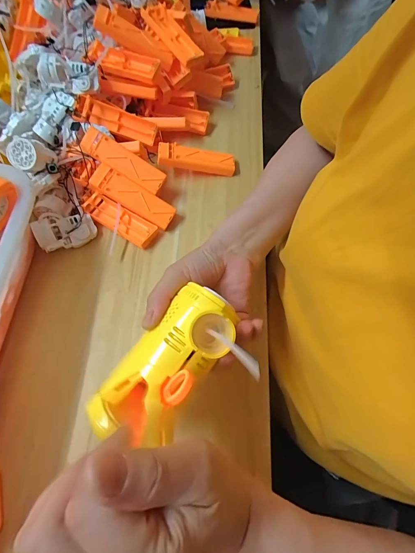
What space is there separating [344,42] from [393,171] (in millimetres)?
1194

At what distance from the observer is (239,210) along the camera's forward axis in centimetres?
32.2

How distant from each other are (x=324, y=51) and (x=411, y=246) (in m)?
1.159

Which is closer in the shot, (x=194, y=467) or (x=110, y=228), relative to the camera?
(x=194, y=467)

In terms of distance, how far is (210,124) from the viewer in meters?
0.485

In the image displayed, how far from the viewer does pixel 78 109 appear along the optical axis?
1.317 feet

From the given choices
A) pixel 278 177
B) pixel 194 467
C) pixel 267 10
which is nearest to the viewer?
pixel 194 467

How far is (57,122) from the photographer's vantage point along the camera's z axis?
0.401m

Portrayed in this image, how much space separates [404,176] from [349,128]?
0.093 m

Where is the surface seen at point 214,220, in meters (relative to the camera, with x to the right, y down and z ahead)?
(0.010, -0.077, 0.412)

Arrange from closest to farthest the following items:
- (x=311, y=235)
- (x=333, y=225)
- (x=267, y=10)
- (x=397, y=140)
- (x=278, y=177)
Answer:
(x=397, y=140) < (x=333, y=225) < (x=311, y=235) < (x=278, y=177) < (x=267, y=10)

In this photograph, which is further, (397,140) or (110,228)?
(110,228)

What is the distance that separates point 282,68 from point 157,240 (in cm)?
102.3

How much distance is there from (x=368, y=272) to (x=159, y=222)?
261mm

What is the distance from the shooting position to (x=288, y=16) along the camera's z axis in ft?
3.104

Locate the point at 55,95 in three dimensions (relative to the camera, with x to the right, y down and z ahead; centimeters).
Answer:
(-20.6, -24.4, 40.2)

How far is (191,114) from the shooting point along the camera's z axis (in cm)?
46.9

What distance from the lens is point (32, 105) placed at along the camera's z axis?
1.429 feet

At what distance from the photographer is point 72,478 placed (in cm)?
14.4

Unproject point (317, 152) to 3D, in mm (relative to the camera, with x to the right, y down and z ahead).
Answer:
(125, -142, 335)

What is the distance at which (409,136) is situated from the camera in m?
0.181

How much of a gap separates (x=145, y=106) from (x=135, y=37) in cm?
8.9

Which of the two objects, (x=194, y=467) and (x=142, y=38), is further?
(x=142, y=38)
